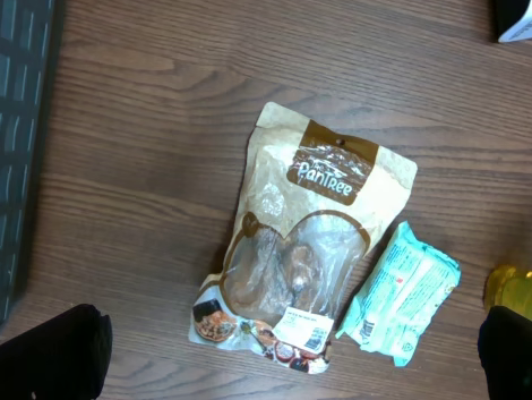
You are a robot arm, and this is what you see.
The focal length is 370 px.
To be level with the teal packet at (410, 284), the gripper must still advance 0.198 m.
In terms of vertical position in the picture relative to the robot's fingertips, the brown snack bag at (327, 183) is further up.
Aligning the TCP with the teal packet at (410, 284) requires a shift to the right.
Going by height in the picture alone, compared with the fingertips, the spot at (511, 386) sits lower.
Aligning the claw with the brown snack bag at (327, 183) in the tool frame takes 0.041 m right and 0.064 m down.
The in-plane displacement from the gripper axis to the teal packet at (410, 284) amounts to 0.118 m right and 0.149 m down.
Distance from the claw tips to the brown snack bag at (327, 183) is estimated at 0.250 m.
